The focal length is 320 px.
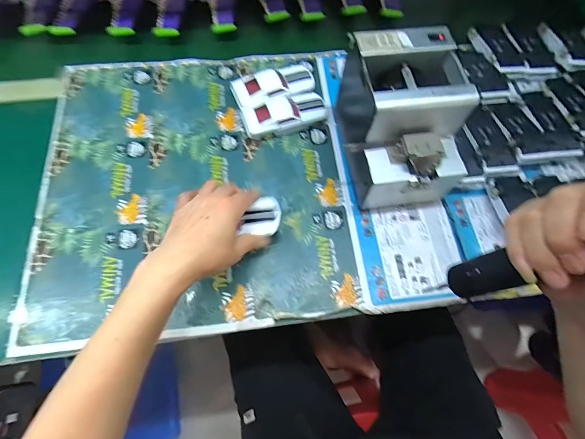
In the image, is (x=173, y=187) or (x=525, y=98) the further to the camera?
(x=525, y=98)

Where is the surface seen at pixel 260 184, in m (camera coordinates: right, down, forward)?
(-0.048, -0.052, 0.472)

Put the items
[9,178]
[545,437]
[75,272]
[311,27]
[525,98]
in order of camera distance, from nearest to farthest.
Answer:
[75,272], [9,178], [525,98], [311,27], [545,437]

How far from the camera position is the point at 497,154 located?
0.46 metres

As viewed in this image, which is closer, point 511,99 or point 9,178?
point 9,178

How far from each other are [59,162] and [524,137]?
697 mm

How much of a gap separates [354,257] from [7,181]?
20.17 inches

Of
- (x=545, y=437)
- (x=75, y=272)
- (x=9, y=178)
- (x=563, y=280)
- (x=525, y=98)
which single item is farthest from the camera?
(x=545, y=437)

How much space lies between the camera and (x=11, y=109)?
517 millimetres

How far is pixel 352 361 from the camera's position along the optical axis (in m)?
0.86

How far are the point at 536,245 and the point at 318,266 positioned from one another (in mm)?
251

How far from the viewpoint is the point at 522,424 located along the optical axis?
95.5 centimetres

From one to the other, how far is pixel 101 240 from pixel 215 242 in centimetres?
21.4

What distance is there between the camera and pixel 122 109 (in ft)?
1.69

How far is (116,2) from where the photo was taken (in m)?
0.58

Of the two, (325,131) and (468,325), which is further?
(468,325)

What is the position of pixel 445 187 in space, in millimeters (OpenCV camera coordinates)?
(223, -47, 464)

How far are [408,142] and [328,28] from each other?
362mm

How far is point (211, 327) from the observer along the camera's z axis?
39.2 centimetres

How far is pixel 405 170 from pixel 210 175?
0.902 ft

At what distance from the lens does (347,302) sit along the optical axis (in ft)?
1.34

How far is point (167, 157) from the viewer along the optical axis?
0.49 meters

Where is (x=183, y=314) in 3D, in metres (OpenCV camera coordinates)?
(-0.136, 0.119, 0.397)
